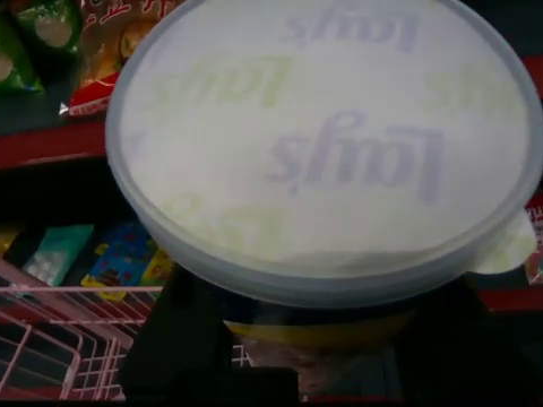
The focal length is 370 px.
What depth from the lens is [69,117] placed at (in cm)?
45.6

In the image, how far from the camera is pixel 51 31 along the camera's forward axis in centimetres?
58.4

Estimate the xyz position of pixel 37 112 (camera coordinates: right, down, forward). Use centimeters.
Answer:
(-31.4, -12.2, 50.0)

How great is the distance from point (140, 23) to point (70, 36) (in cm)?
22.1

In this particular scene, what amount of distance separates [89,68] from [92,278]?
469mm

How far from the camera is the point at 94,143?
0.440 meters

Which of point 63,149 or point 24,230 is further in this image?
point 24,230

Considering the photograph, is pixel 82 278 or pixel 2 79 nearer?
pixel 2 79

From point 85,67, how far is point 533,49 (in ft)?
1.583

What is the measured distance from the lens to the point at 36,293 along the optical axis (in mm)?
506

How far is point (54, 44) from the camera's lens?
59.2cm

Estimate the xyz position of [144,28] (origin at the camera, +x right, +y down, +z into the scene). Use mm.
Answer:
(-148, -203, 431)

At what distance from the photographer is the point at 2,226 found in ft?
3.319

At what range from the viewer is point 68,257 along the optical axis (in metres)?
0.850

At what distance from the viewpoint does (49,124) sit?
45.8cm

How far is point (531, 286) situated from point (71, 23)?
85.0 centimetres

